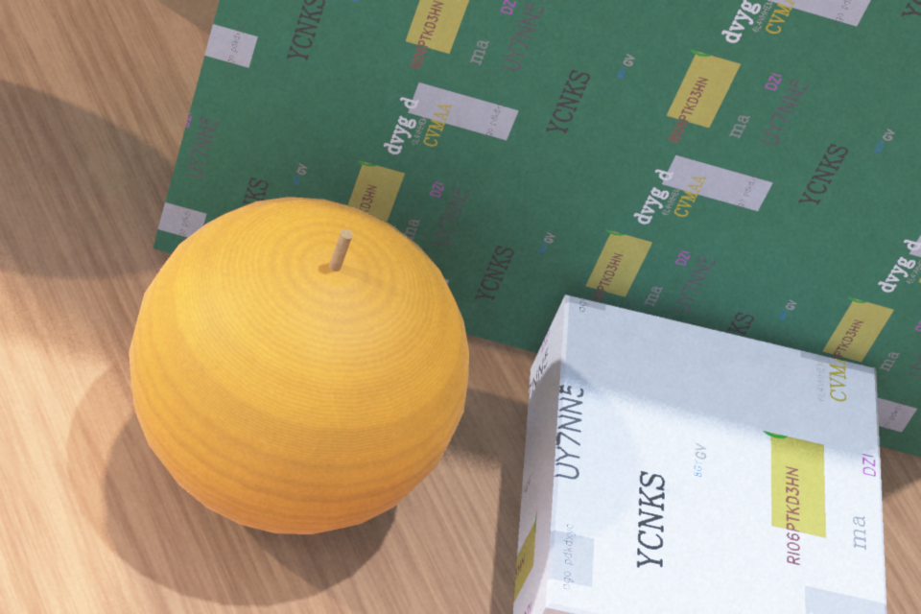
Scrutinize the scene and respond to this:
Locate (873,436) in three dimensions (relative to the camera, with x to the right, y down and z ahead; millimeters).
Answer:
(92, 29, 565)

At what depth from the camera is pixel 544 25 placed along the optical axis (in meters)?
0.516

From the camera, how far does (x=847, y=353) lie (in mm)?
579

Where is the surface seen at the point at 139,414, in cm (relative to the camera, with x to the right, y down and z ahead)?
(-6.6, 2.2, 52.1)

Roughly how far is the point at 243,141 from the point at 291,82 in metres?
0.022

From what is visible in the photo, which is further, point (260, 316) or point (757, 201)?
point (757, 201)

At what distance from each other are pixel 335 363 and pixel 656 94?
91 mm

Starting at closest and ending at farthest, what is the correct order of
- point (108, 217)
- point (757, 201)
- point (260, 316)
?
1. point (260, 316)
2. point (757, 201)
3. point (108, 217)

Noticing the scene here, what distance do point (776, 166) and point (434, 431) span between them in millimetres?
94

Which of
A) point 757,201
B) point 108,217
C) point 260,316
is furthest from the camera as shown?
point 108,217

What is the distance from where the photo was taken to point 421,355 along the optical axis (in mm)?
507

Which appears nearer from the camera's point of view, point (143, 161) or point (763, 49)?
point (763, 49)

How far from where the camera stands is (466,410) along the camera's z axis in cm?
57.7

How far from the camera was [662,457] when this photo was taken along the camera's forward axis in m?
0.545

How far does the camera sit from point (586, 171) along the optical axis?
54.6cm

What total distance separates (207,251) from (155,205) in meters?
0.083

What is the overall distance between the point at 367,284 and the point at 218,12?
67 millimetres

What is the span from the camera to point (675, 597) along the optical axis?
1.713 feet

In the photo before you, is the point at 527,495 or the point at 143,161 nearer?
the point at 527,495

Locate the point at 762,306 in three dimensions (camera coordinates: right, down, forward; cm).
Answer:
(6.8, 0.0, 57.1)

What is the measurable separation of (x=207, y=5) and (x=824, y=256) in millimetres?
170

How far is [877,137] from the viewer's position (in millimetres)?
528

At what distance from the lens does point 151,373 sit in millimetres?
510
